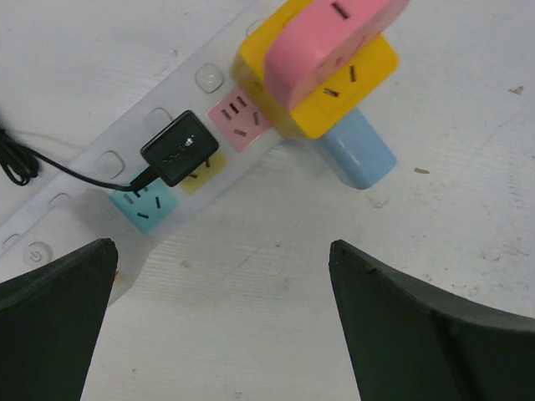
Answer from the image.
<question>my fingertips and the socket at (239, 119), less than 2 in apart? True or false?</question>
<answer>false</answer>
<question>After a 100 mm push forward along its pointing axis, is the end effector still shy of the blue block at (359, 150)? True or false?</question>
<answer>false</answer>
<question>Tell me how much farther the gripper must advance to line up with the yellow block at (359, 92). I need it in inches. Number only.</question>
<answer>3</answer>
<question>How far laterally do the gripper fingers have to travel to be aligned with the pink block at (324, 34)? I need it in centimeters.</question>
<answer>right: 3</answer>
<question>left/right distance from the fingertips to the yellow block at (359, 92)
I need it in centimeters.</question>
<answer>right: 7</answer>
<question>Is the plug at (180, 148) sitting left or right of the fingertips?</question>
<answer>left</answer>
